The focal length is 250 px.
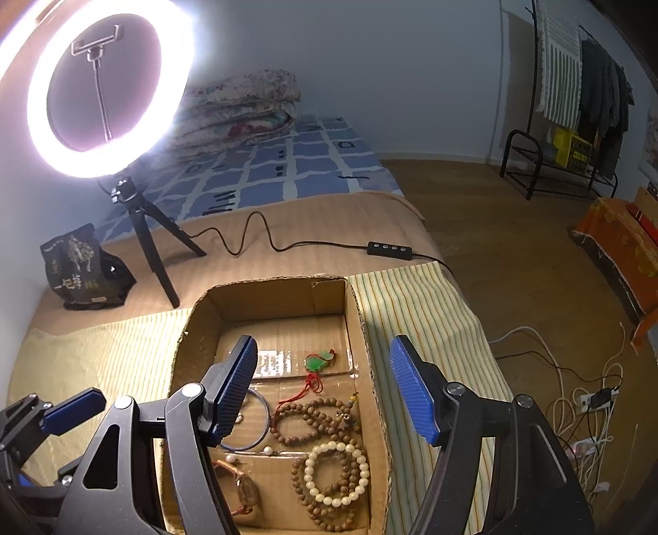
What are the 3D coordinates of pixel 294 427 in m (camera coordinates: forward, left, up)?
(0.209, 0.028, -0.147)

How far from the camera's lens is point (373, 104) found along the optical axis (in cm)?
126.3

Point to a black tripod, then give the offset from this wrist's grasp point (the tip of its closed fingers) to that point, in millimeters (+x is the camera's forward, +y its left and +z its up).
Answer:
(148, 247), offset (173, 255, 74)

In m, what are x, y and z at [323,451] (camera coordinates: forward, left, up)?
(0.179, 0.001, -0.152)

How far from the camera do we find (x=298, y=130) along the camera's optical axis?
1.05 meters

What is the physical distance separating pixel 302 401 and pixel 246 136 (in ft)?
3.38

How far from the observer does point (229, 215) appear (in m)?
0.51

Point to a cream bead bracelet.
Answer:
(337, 473)

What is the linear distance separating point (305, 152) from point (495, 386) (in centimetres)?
83.0

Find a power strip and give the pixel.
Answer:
(592, 403)

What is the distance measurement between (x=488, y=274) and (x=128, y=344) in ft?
3.31

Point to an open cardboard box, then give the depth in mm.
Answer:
(267, 296), 276 mm

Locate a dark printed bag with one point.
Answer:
(78, 272)

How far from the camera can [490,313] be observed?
656mm

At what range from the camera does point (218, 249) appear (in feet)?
1.40

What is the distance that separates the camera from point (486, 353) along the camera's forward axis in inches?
9.83

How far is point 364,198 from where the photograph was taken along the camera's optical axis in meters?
0.51

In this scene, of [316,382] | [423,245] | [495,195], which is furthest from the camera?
[495,195]

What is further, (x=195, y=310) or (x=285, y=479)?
(x=195, y=310)

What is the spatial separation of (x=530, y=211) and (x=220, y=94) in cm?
162.6

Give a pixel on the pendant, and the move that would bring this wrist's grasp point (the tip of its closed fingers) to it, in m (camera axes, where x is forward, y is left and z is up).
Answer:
(320, 360), offset (0.123, 0.005, -0.054)

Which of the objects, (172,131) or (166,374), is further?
(172,131)

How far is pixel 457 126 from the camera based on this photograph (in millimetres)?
1342
